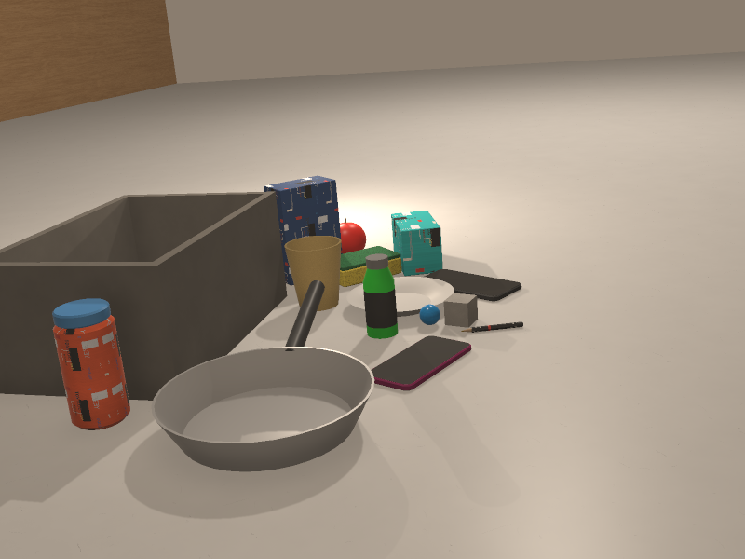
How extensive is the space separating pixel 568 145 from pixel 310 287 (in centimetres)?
151.0

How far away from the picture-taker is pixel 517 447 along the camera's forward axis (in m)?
0.863

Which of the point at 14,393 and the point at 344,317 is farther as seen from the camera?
the point at 344,317

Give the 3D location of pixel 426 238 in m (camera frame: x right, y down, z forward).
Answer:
(0.088, -0.066, 1.412)

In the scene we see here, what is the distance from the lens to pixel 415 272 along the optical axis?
1.428 metres

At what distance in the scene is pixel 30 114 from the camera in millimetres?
4659

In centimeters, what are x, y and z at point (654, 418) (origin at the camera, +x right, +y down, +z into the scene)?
(29.3, 14.5, 89.8)

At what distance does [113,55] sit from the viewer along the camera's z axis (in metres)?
5.374

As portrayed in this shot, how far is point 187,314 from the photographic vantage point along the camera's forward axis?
41.24 inches

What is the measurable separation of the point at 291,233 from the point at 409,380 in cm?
46.9

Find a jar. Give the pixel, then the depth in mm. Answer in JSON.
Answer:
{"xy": [90, 363], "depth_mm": 944}

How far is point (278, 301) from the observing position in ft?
4.401

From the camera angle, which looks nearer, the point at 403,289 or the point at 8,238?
the point at 403,289

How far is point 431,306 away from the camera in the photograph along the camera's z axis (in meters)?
1.194

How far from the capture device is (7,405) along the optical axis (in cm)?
105.6

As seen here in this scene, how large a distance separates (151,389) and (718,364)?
0.670 meters

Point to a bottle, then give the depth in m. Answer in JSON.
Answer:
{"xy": [379, 298], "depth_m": 1.152}

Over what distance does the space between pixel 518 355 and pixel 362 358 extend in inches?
7.77

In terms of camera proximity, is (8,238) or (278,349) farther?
(8,238)
